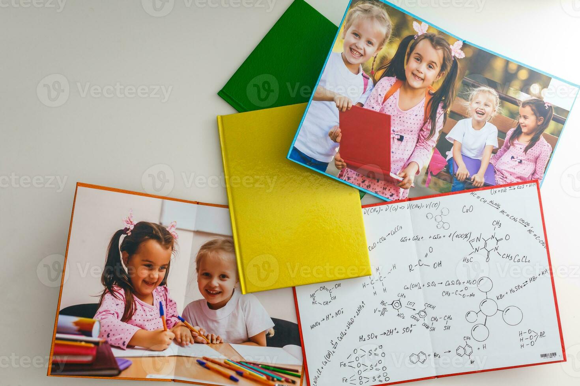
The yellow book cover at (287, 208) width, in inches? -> 7.1
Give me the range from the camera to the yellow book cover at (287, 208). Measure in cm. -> 78.3
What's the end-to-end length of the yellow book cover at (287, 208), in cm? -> 30.0
